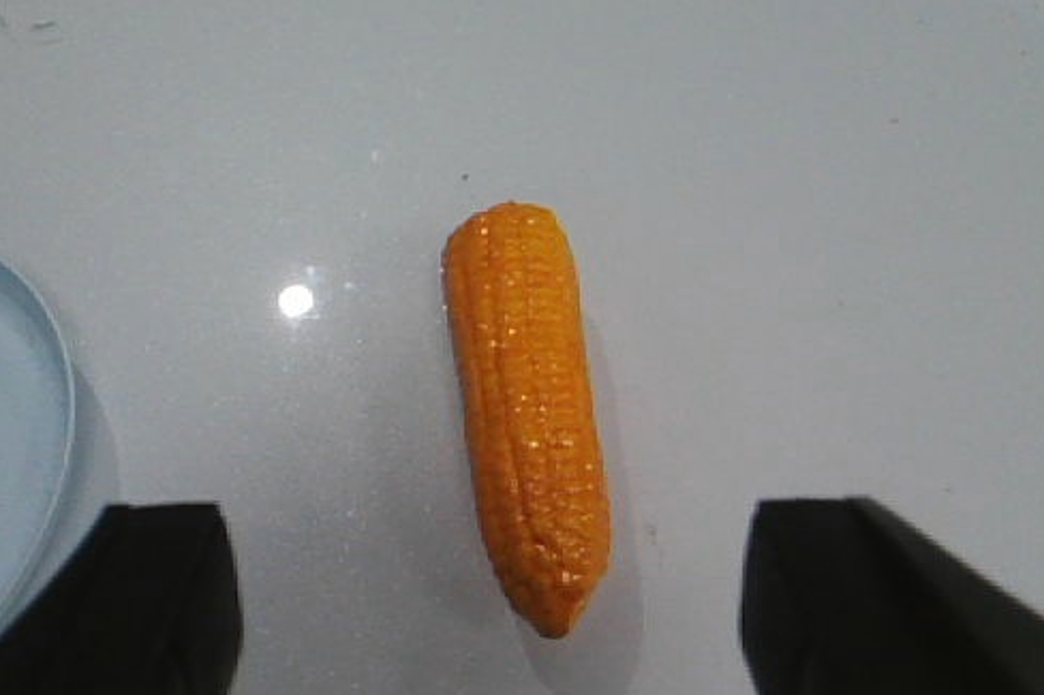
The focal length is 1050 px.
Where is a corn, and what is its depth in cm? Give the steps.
Pixel: (510, 281)
Endpoints: (499, 206), (561, 636)
Size in pixels = sqrt((561 - 499)**2 + (636 - 206)**2) = 434 px
Actual size ~ 13.4 cm
Depth = focal length * actual size / size in pixels = 1050 * 13.4 / 434 = 32.4 cm
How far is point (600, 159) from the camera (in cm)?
39.8
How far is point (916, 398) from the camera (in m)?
0.342
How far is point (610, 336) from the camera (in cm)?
36.1
